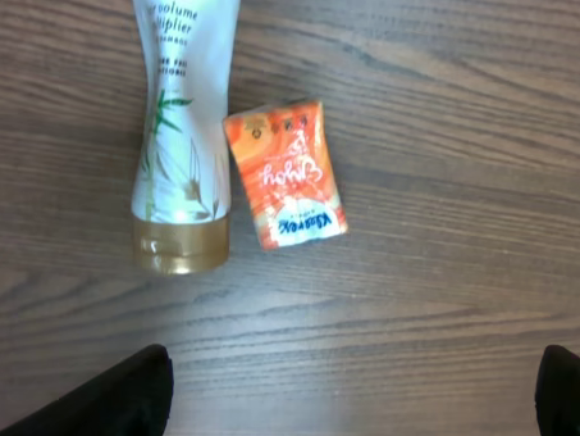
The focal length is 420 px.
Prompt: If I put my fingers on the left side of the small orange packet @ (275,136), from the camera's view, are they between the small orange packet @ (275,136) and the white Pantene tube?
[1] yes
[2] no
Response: 1

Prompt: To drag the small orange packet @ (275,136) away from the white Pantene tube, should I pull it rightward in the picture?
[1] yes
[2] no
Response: 1

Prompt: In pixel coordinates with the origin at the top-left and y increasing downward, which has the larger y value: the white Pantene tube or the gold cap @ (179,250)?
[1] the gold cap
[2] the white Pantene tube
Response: 1

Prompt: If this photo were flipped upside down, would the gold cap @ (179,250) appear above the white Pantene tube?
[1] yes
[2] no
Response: 1

